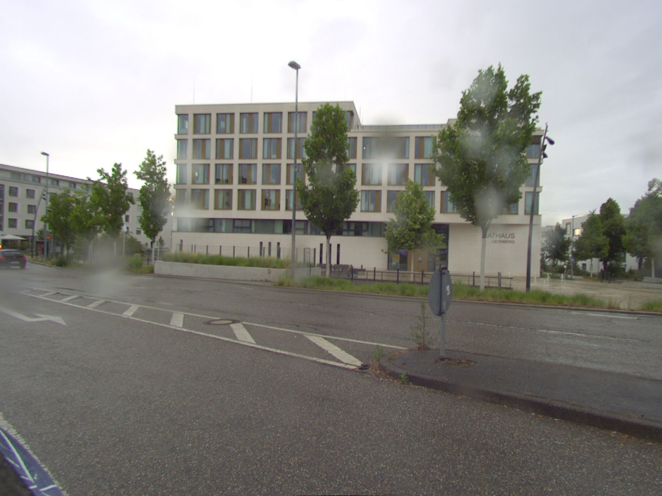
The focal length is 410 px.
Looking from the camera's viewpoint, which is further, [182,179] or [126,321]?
[182,179]

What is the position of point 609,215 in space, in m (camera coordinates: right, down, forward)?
(48.08, -5.42, 70.01)

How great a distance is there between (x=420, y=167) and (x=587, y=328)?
4443 cm

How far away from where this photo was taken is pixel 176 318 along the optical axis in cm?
942

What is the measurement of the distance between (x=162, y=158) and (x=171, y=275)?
7.49 m

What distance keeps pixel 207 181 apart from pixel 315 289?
142 feet

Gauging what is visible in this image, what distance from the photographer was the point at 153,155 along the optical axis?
2633cm

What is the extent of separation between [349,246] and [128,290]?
126 feet

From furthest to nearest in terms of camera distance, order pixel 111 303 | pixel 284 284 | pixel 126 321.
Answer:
pixel 284 284 > pixel 111 303 > pixel 126 321

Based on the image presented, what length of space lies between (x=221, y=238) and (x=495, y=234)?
34.7m

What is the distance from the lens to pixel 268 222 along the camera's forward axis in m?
54.3

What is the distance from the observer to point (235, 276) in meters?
20.8

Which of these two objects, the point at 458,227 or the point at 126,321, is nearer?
the point at 126,321

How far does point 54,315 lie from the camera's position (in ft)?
32.9

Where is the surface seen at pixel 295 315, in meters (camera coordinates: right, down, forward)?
(-0.86, 1.59, 10.08)

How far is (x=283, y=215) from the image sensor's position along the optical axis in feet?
175

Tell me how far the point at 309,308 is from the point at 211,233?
58262mm

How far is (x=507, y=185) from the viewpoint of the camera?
14116 mm

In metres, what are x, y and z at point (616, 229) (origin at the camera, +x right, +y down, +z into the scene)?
(47.42, -3.01, 67.22)

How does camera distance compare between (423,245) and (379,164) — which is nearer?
(423,245)

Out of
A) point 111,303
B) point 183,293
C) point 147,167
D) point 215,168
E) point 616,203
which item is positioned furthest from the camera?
point 616,203

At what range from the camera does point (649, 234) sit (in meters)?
32.4

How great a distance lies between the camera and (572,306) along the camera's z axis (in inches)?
447
